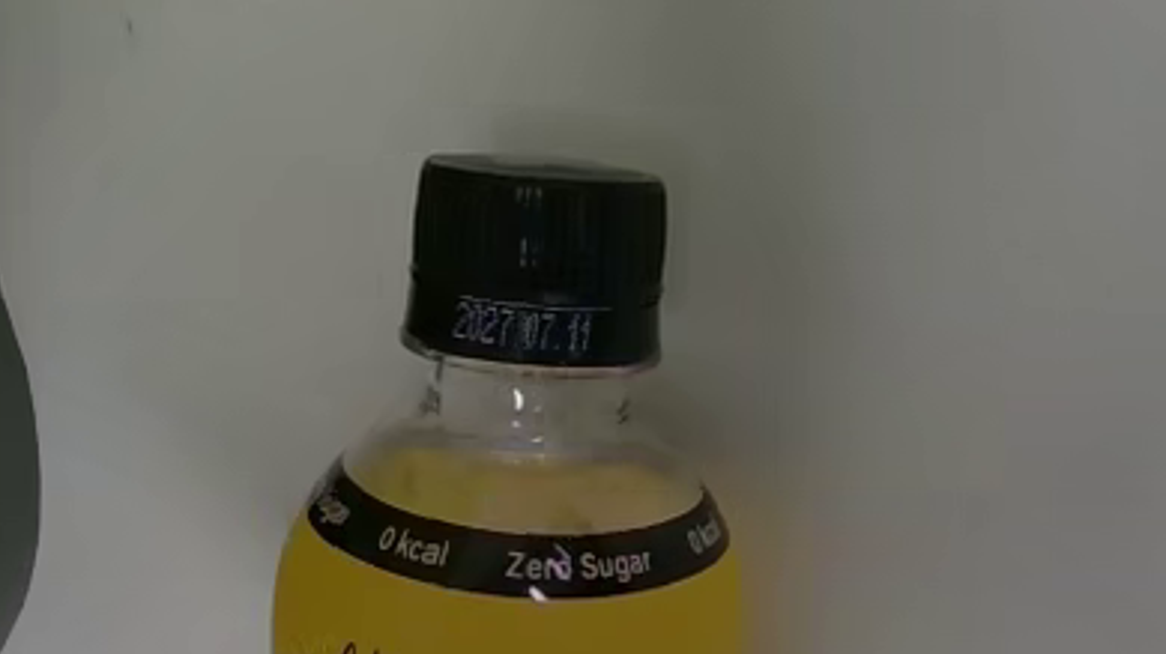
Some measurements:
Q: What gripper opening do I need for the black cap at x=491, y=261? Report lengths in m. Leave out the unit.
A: 0.030
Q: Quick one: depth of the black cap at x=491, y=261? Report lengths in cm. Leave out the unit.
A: 13.4
